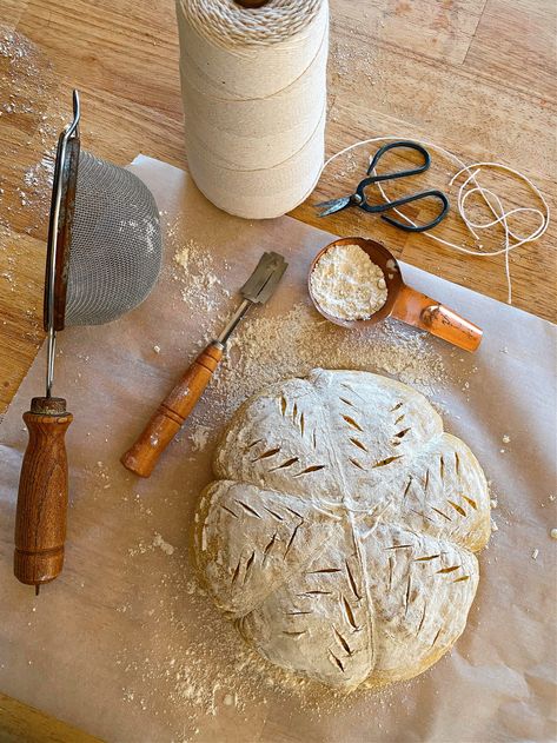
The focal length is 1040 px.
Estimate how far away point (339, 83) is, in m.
0.814
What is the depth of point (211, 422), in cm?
76.6
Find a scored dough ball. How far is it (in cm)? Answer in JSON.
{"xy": [344, 528], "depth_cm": 69.1}
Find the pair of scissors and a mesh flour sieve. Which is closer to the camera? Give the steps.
Pair of scissors: pixel (396, 203), depth ≈ 78.9 cm
Mesh flour sieve: pixel (78, 296), depth ≈ 71.0 cm
Compare the depths: 71.0 < 78.9
Answer: mesh flour sieve
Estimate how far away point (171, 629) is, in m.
0.738
